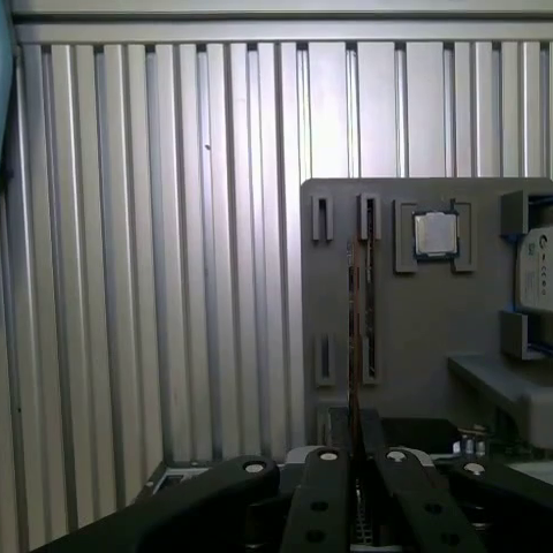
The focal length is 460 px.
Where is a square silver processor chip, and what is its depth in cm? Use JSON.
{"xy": [436, 227], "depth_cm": 34.8}
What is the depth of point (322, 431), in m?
0.36
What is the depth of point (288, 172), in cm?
36.0
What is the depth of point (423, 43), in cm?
36.1
